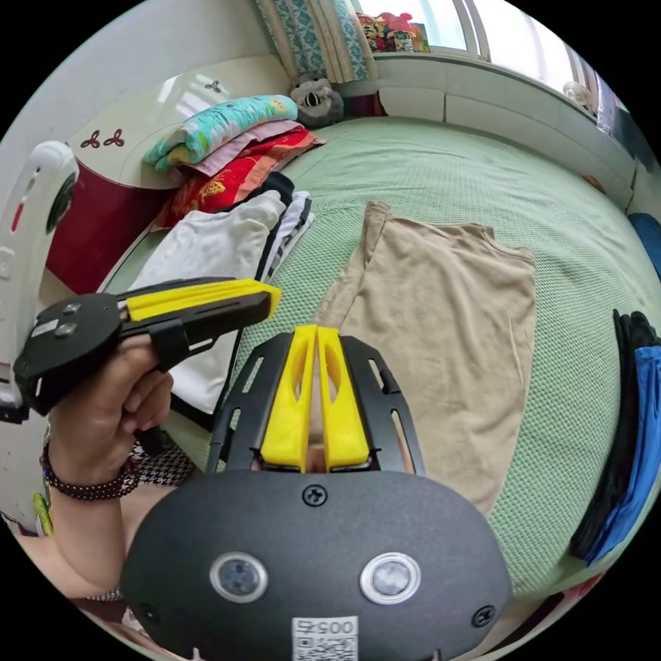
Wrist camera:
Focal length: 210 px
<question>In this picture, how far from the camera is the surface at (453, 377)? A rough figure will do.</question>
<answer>Around 25 centimeters.</answer>
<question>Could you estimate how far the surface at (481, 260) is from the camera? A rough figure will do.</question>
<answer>Around 30 centimeters.</answer>
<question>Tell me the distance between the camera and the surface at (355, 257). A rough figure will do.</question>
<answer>I'd say 36 centimeters.</answer>
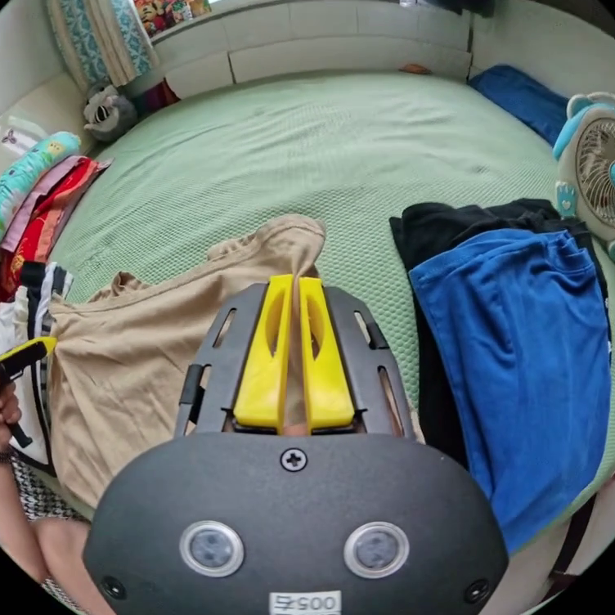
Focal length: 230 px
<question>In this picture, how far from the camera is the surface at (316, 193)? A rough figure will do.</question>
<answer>Around 39 centimeters.</answer>
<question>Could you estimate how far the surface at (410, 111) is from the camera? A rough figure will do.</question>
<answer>Around 55 centimeters.</answer>
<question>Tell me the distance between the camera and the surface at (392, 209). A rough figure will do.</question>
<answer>I'd say 36 centimeters.</answer>
